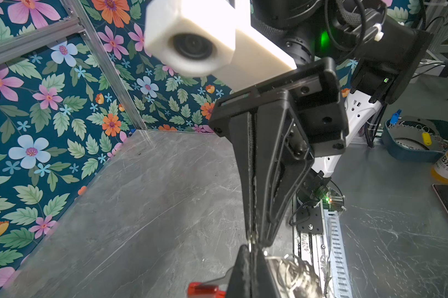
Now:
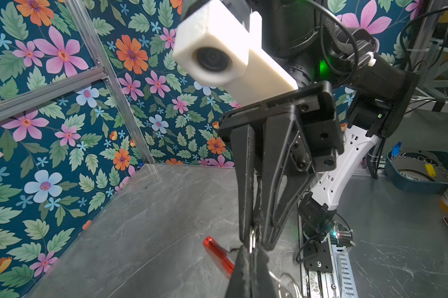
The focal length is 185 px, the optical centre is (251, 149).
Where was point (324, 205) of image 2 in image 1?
[320, 172]
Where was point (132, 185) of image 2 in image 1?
[125, 151]
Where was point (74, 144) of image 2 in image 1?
[56, 107]
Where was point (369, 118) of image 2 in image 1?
[374, 83]
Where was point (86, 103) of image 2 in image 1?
[63, 61]
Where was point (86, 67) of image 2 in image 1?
[57, 17]
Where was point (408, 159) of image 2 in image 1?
[406, 128]
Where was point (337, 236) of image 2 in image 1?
[329, 201]
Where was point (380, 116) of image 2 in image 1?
[386, 80]
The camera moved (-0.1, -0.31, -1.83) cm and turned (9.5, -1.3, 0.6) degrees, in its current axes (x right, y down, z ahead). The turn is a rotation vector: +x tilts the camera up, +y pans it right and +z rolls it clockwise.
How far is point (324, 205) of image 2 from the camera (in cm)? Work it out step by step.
In image 1: (320, 172)
Lens distortion: small
Corrected for the turn = (320, 172) rotated by (-9.5, 1.3, -0.6) degrees = (328, 204)
Parallax in x = 328 − 324 = 4 px, too small to triangulate
Depth ≈ 44.9 cm
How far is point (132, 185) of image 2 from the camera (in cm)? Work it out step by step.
In image 1: (125, 151)
Lens distortion: small
Corrected for the turn = (125, 151) rotated by (-9.5, 1.3, -0.6) degrees = (129, 183)
Parallax in x = 129 − 132 = -3 px, too small to triangulate
Depth ≈ 77.6 cm
